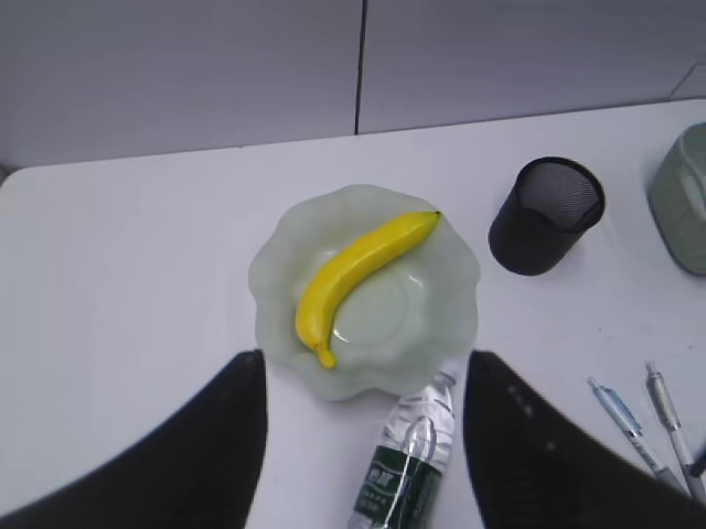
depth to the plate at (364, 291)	0.554 metres
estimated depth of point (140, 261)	0.564 metres
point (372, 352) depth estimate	0.529 metres
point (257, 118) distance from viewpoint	0.592 metres
